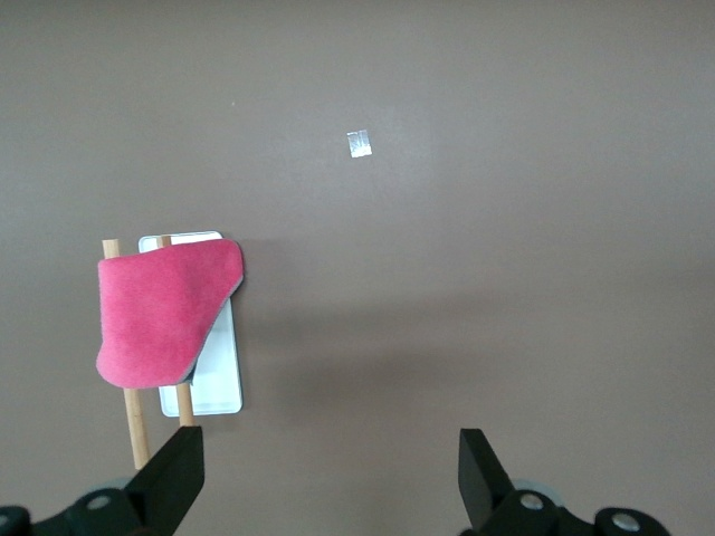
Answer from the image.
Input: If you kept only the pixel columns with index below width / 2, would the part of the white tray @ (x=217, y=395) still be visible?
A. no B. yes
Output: B. yes
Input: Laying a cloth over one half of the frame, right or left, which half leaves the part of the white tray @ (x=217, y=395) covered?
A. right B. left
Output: B. left
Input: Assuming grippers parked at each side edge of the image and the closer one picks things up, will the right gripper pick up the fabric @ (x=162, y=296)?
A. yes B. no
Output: B. no
